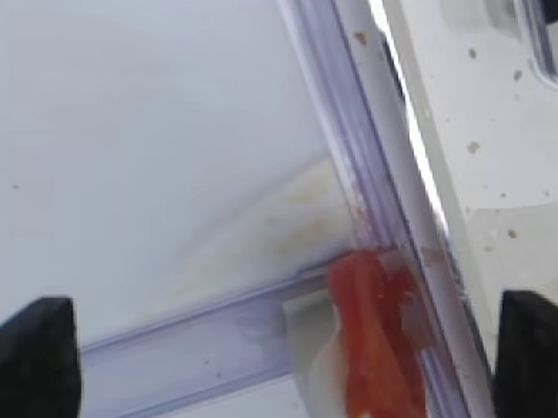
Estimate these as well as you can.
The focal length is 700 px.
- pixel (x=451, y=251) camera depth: 9.1 in
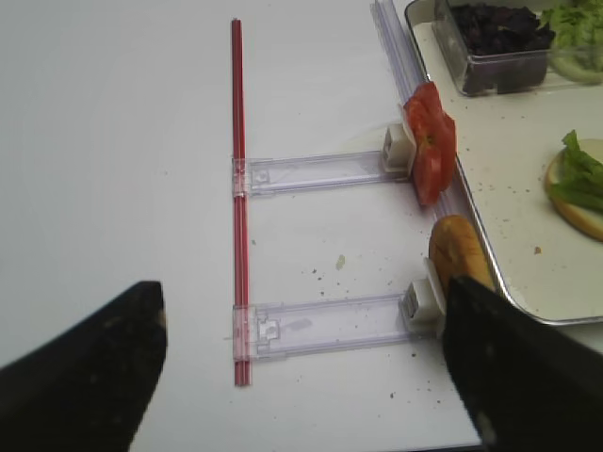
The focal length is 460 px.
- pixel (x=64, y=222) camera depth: 15.2 in
